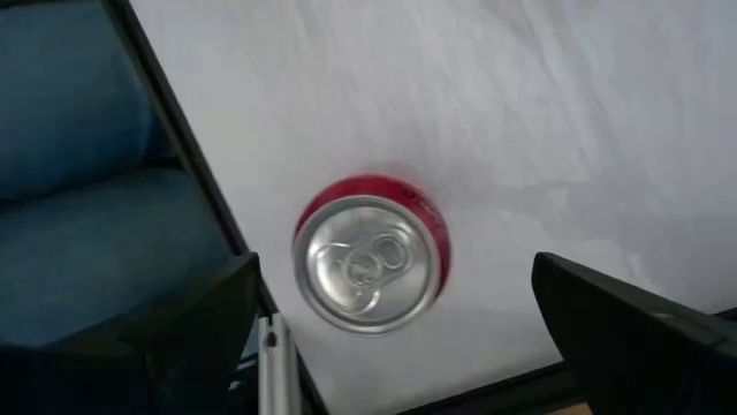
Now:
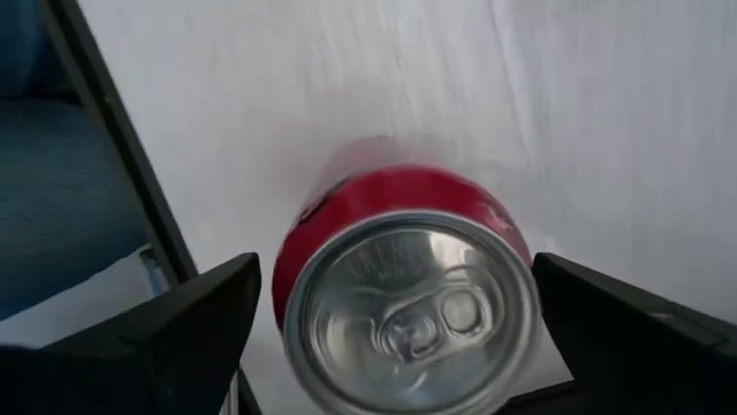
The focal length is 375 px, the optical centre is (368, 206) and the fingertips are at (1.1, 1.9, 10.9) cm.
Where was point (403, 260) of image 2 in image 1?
[361, 225]
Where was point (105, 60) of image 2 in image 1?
[193, 132]
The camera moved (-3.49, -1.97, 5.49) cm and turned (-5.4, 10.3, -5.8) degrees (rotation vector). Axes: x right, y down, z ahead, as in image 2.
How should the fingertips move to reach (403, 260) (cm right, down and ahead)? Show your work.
Same point in image 1: (361, 225)
Lens distortion: small
Without the rotation = (361, 225) rotated by (5.4, -10.3, 5.8) degrees = (293, 185)
Shift in x = 293 - 403 = -110 px
Pixels from centre = 293 - 368 = -75 px
Depth = (focal length * move right - pixels from centre * move ahead) / shift = (375 * (-3.49) - (-75) * 5.49) / (-110) = (-1308.75 - (-411.75)) / (-110) = -897 / (-110) = 8.2 cm
Right of the camera = (x - centre x) * depth / focal length = (403 - 368) * 8.2 / 375 = 0.8 cm
Down from the camera = (y - centre y) * depth / focal length = (260 - 206) * 8.2 / 375 = 1.2 cm
From the fingertips = (right, down, depth) - fingertips = (0.8, 1.2, 8.2) - (1.1, 1.9, 10.9) = (-0.3, -0.7, -2.7) cm
Is that point where the fingertips would close? maybe
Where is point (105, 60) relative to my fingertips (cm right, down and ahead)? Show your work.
Same point in image 1: (193, 132)
Lens distortion: small
Without the rotation = (193, 132) rotated by (5.4, -10.3, 5.8) degrees = (108, 60)
Shift in x = 108 - 105 = 3 px, too small to triangulate
Depth: about 18.1 cm
Right of the camera: about -12.9 cm
Down from the camera: about -7.1 cm
From the fingertips = (right, down, depth) - fingertips = (-12.9, -7.1, 18.1) - (1.1, 1.9, 10.9) = (-14.0, -9.0, 7.2) cm
Is that point where the fingertips would close? no
